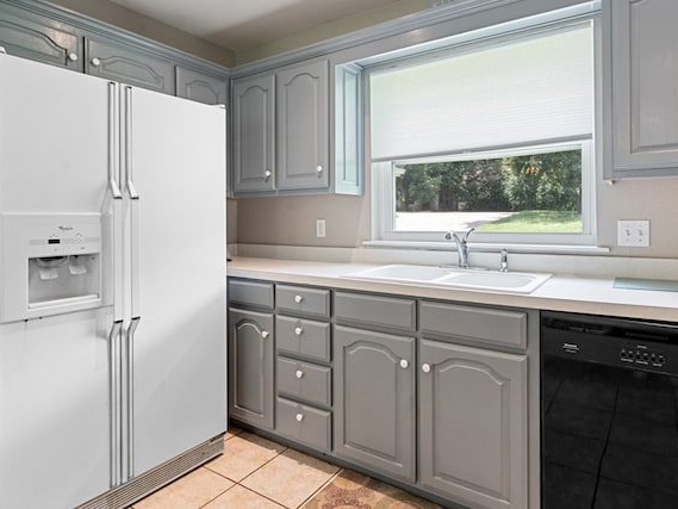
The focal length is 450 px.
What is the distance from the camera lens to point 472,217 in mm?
2423

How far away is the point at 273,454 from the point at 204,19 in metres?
2.55

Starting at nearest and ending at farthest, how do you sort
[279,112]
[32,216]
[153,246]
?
[32,216] → [153,246] → [279,112]

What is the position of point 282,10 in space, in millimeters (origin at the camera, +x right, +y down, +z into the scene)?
(-329, -1443, 2684)

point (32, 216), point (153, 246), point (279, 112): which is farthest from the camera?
point (279, 112)

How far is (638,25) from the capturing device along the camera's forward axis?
1.59 metres

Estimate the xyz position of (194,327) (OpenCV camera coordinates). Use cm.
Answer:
(-66, 33, 210)

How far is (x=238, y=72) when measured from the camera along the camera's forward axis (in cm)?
292

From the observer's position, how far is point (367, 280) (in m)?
1.91

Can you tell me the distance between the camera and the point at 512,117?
222 cm

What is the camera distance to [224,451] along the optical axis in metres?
2.31

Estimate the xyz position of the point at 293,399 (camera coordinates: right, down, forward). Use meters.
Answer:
(-0.22, 0.71, 2.22)

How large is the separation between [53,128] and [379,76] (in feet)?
5.65

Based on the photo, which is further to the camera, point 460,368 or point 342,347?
point 342,347

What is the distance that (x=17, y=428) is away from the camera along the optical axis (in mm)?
1558

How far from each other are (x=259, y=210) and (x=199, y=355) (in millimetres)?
1399

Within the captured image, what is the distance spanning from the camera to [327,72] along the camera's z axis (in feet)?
8.27

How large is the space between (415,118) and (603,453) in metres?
1.84

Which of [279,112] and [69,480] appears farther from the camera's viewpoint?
[279,112]

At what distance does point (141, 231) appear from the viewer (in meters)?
1.86

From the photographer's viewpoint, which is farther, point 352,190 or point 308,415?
point 352,190

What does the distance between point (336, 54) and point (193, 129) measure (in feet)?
3.12

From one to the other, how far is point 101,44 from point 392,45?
1.47 metres
